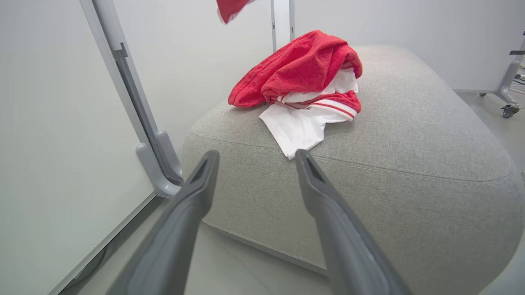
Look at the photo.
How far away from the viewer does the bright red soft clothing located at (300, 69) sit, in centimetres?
32.1 centimetres
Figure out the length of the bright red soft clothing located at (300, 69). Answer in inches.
8.8 inches
